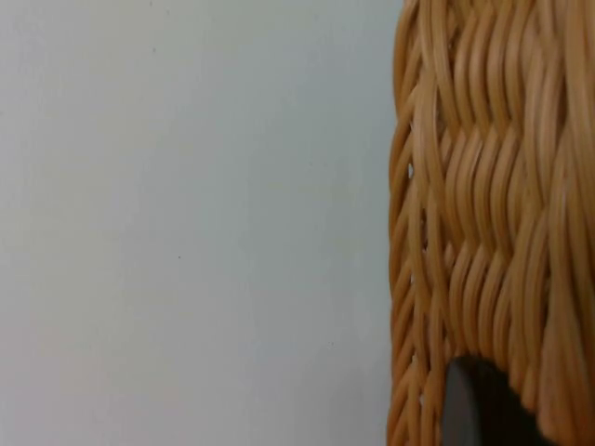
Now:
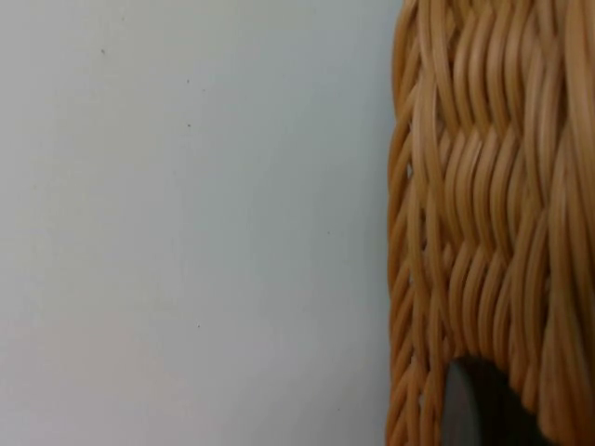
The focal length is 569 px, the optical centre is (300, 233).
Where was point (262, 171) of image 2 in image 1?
[231, 112]
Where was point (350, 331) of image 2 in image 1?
[334, 272]
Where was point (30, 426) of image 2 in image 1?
[9, 358]
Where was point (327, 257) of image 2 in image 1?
[306, 199]
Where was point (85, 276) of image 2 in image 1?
[55, 216]
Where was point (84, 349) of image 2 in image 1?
[58, 287]
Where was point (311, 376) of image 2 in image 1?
[294, 317]
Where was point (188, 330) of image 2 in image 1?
[162, 269]
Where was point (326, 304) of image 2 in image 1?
[307, 246]
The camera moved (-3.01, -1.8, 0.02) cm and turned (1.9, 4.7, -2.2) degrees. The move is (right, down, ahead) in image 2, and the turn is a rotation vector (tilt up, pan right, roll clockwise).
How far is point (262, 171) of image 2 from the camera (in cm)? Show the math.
Match in image 1: (231, 112)
Lens distortion: small
With the camera's turn undone = (231, 112) rotated by (-1.9, -4.7, 2.2) degrees = (188, 127)
Shift in x = 188 − 262 = -74 px
Pixels from centre = 188 − 300 = -112 px
Depth = (focal length × move right − pixels from centre × move ahead) ÷ shift = (569 × (-3.01) − (-112) × 0.02) ÷ (-74) = (-1712.69 − (-2.24)) ÷ (-74) = -1710.45 ÷ (-74) = 23.1 cm
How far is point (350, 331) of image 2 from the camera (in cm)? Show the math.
Match in image 1: (334, 272)
Lens distortion: small
With the camera's turn undone = (334, 272) rotated by (-1.9, -4.7, 2.2) degrees = (285, 291)
Shift in x = 285 − 350 = -65 px
Pixels from centre = 285 − 300 = -15 px
Depth = (focal length × move right − pixels from centre × move ahead) ÷ shift = (569 × (-3.01) − (-15) × 0.02) ÷ (-65) = (-1712.69 − (-0.3)) ÷ (-65) = -1712.39 ÷ (-65) = 26.3 cm
